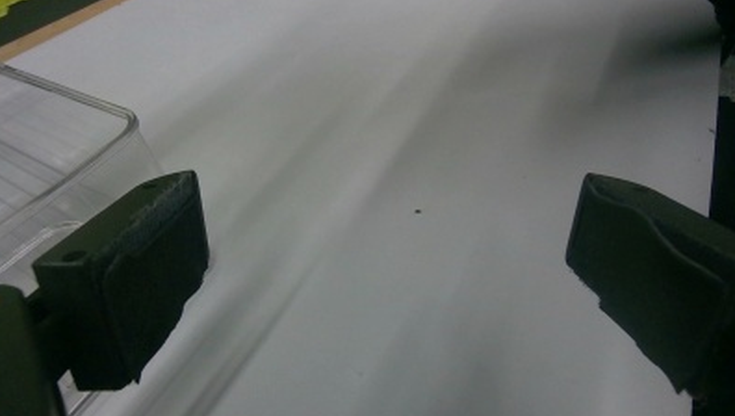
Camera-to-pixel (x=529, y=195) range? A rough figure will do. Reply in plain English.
Close to 8 inches.
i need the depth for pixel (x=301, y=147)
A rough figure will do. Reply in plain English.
Somewhere near 9 inches.
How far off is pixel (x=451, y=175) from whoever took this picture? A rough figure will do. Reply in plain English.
Its depth is about 8 inches.
